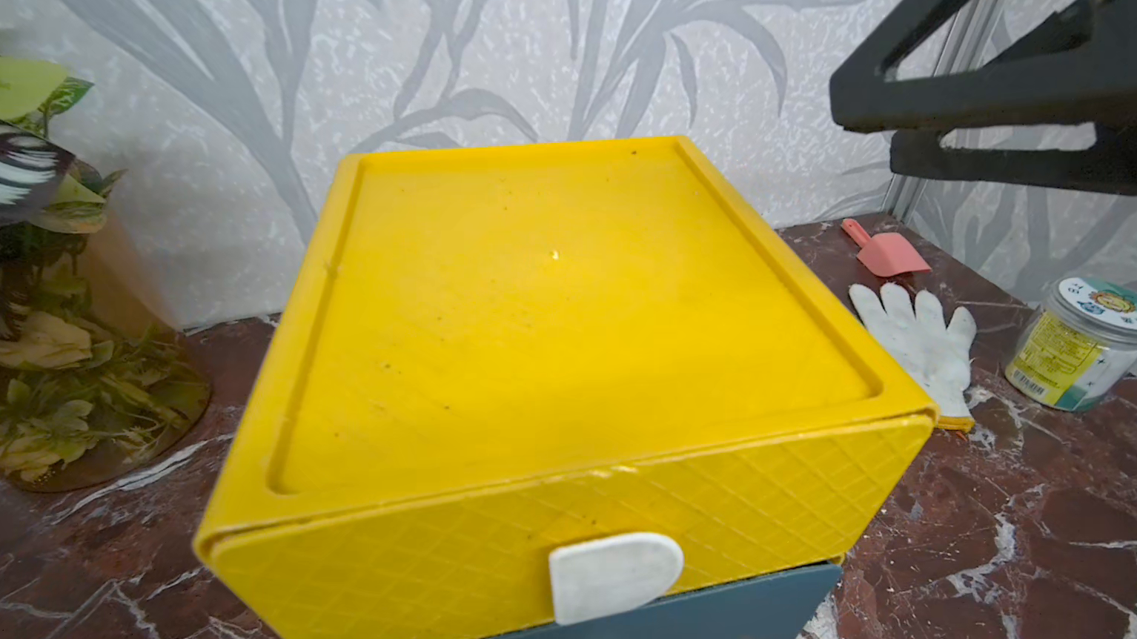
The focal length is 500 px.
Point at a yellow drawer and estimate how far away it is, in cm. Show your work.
Location: (564, 358)
Edges: (237, 438), (837, 301)
Span in pixels = sqrt((837 - 237)^2 + (438 - 301)^2) = 615 px
Physical span ≈ 18.2 cm
Distance from the camera = focal length * physical span / span in pixels = 500 * 18.2 / 615 = 14.8 cm
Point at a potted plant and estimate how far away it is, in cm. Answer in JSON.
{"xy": [40, 361], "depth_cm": 31.9}
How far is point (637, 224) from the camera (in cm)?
21.5
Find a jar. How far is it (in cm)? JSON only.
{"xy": [1098, 324], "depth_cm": 41.4}
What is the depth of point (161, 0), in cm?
39.3
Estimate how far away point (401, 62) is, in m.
0.47
